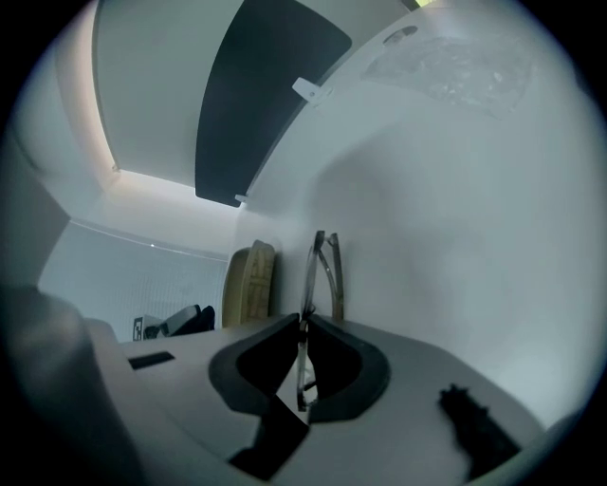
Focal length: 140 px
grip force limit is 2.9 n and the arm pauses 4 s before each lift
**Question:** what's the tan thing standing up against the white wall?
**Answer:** it looks like a shallow tan tray or case with a curved edge.

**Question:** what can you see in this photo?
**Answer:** black gripper jaws, a thin metallic-looking object, a tan tray-like item, a clear plastic-looking item, a dark panel, white surfaces

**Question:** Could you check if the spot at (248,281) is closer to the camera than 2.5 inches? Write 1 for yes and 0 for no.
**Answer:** 0

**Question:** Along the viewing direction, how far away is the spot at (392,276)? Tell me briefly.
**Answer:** Maybe 3.3 inches.

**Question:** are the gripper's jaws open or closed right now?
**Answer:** they look closed, or nearly so, around a thin object.

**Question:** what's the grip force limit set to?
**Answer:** 2.9 n

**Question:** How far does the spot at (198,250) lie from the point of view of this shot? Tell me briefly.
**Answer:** The camera is 30.2 inches from the spot at (198,250).

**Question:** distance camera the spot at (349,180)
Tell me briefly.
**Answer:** About 5.1 inches from the camera.

